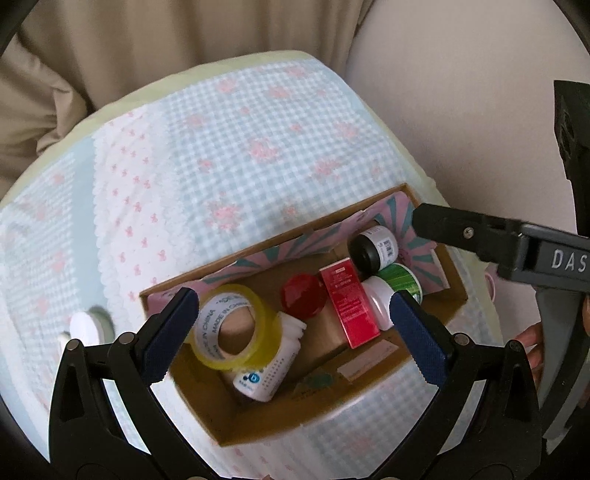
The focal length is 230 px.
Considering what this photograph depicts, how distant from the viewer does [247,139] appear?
350 millimetres

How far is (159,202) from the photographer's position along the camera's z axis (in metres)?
0.298

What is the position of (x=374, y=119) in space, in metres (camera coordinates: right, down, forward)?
(0.165, -0.224, 0.402)

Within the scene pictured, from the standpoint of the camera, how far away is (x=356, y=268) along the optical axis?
0.928 feet

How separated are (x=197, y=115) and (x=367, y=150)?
1.050ft

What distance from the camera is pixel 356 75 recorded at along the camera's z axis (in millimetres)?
605

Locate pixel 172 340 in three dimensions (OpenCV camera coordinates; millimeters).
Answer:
(-50, 46, 75)

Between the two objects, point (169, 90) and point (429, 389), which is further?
point (169, 90)

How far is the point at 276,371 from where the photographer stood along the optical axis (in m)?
0.205

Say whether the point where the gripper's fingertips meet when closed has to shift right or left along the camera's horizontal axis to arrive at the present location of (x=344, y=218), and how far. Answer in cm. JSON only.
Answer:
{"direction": "right", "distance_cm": 5.2}

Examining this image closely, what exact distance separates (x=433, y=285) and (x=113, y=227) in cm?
47.3

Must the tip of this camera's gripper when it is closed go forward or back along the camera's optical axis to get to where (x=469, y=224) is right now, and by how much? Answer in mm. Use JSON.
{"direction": "back", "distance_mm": 52}

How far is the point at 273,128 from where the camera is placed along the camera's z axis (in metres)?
0.363

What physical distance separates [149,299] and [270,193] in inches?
8.46

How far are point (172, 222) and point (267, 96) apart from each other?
29.7 centimetres

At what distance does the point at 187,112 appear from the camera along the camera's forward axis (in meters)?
0.357

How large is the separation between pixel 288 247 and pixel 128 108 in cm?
48.1

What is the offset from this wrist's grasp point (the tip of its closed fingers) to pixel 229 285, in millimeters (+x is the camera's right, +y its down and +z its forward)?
(-69, 26, 99)

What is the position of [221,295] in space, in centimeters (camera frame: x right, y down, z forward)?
(-8.0, 7.3, 23.1)

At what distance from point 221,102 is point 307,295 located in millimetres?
378

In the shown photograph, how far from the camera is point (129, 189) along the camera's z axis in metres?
0.298

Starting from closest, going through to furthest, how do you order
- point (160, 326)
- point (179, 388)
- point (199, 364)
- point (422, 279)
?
1. point (160, 326)
2. point (179, 388)
3. point (199, 364)
4. point (422, 279)

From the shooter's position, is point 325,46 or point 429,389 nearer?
point 429,389

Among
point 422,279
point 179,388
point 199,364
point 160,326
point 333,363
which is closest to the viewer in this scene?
point 160,326

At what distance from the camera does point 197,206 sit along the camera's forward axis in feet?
0.993

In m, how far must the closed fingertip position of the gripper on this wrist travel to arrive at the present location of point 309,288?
0.119

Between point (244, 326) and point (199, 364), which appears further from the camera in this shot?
point (244, 326)
